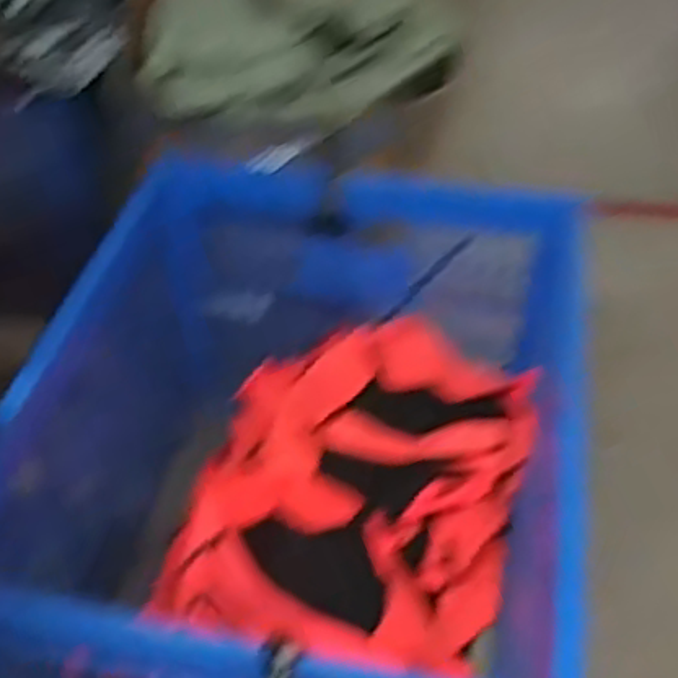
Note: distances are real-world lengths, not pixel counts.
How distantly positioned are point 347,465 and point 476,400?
243mm

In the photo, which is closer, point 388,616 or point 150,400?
point 388,616

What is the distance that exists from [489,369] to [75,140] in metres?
0.724

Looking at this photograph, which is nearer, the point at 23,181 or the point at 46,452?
the point at 46,452

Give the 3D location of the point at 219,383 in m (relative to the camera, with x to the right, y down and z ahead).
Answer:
(-0.199, 0.075, 1.574)

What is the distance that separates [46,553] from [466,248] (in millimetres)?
743

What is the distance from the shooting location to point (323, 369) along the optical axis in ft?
4.675

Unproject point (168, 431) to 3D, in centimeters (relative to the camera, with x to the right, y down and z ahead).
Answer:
(-26.4, 14.3, 146.2)

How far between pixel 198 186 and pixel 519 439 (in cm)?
59.3

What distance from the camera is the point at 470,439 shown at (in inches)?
51.42

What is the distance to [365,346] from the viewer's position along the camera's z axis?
1.468 meters

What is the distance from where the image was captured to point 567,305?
122.1cm

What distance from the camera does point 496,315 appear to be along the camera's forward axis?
1.416 meters

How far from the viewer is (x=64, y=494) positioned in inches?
47.33

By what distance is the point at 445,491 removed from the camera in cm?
130.2

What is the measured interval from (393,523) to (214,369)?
1.420ft

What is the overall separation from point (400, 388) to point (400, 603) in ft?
1.193

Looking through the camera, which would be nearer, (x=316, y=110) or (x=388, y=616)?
(x=388, y=616)

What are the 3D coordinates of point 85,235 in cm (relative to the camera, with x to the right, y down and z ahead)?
(-41.1, -16.6, 154.4)

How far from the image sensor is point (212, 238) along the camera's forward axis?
58.08 inches

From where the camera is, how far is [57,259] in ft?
5.049
